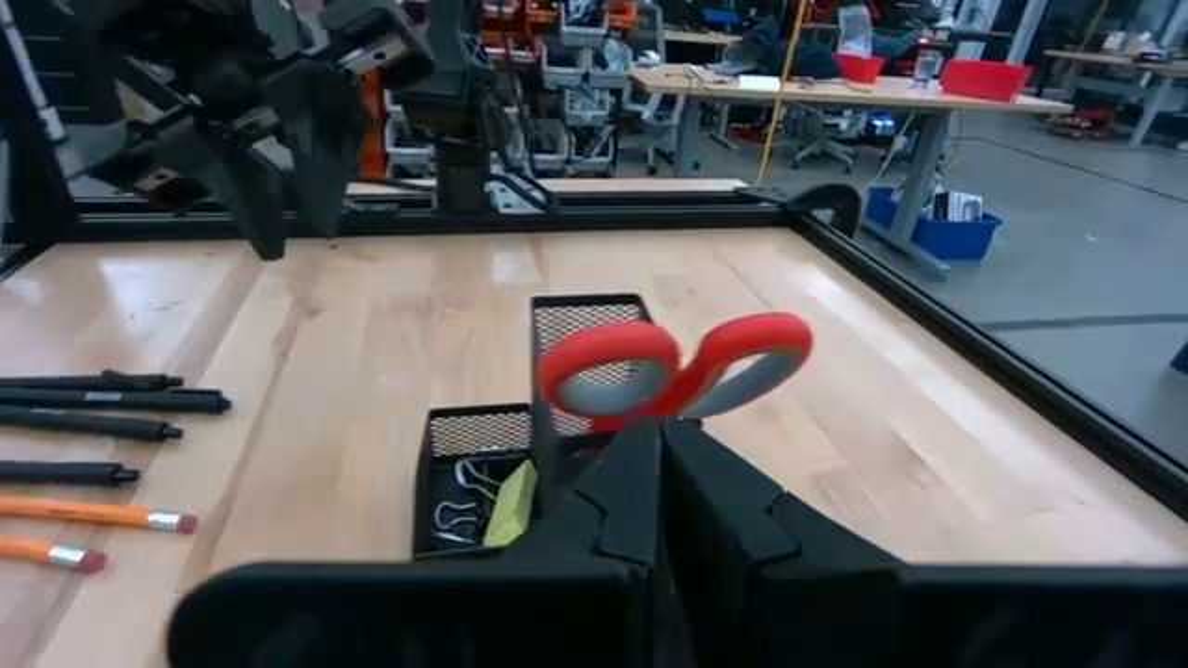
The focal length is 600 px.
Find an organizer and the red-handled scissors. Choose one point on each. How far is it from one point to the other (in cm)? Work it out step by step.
Organizer: at (479, 435), depth ≈ 31.5 cm
Red-handled scissors: at (665, 390), depth ≈ 17.1 cm
Offset across the image ≈ 8.9 cm
Depth offset = 31.5 - 17.1 = 14.4 cm
Straight-line distance = sqrt(offset across the image^2 + depth offset^2) = sqrt(8.9^2 + 14.4^2) = 16.9 cm
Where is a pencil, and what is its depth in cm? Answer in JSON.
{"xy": [26, 507], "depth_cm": 27.6}
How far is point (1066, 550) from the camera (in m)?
0.301
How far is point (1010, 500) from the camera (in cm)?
32.8
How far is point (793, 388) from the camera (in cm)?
40.7
